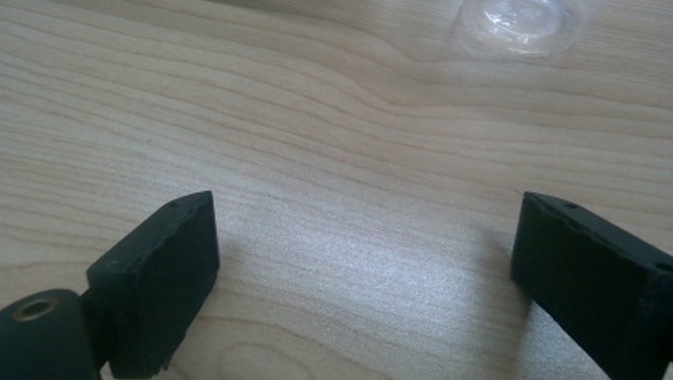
Find how much deeper pixel <554, 12> is than pixel <215, 312> in this image.
Options: 58 mm | 31 mm | 107 mm | 17 mm
58 mm
Find how much deeper pixel <348, 109> is than pixel <410, 295> in this image.
Options: 31 mm | 140 mm | 84 mm | 51 mm
31 mm
Please tell me the depth of pixel <201, 114> as seen from the camera.
Options: 211 mm | 76 mm | 127 mm
127 mm
So how far away from us is pixel <359, 290> in this picture?
Options: 151 mm | 41 mm | 63 mm | 98 mm
98 mm
Distance of pixel <215, 312> relative to pixel <554, 12>?
Options: 179 mm | 124 mm | 85 mm
179 mm
how about pixel <31, 186>, is it farther than 51 mm from the camera
Options: Yes | No
Yes
